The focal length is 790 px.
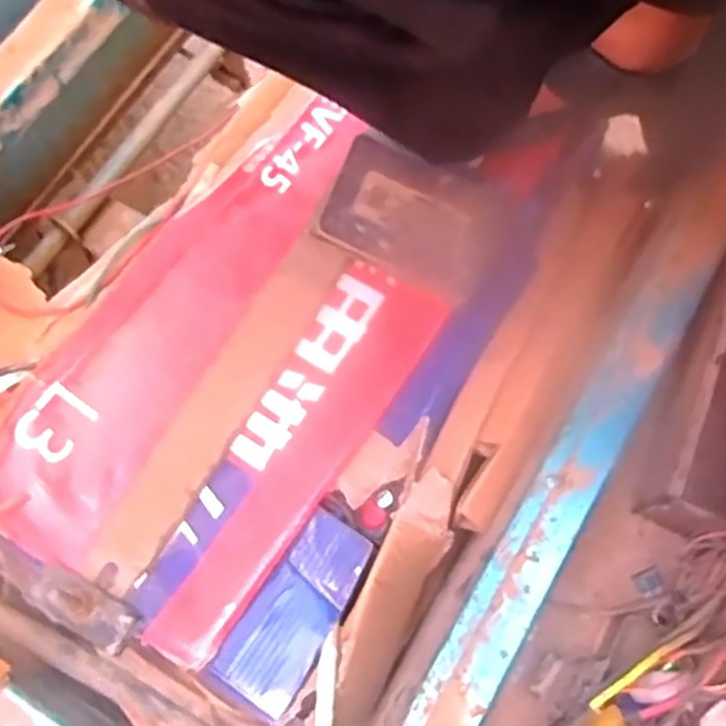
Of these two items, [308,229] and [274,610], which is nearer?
[274,610]

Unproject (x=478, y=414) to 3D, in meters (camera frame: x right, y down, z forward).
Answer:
(0.079, 0.035, 0.537)

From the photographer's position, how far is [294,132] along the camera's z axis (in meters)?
0.624

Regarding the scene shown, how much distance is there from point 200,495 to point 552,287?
28.4cm

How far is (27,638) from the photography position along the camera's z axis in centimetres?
48.5

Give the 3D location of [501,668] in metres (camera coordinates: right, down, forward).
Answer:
(0.076, 0.168, 0.436)

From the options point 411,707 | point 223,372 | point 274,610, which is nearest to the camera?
point 411,707

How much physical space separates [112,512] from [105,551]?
26mm

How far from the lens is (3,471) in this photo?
52.6cm

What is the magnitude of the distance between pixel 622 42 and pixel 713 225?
138mm

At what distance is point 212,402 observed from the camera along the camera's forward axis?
0.550 meters

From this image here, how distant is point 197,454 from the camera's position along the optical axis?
21.14 inches

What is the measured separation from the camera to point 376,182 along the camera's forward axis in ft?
1.823

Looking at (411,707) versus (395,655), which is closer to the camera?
(411,707)

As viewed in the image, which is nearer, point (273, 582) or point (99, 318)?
point (273, 582)

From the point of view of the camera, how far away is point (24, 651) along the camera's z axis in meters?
0.481

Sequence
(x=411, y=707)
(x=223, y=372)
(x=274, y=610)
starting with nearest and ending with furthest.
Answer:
(x=411, y=707)
(x=274, y=610)
(x=223, y=372)

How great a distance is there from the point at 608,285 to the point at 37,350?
40.7cm

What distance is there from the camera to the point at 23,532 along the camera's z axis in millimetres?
521

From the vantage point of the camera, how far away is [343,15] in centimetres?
28.6

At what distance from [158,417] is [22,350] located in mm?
112

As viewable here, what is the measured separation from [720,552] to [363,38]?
0.382m

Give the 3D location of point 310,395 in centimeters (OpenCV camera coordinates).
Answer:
(-3.7, 2.3, 55.1)
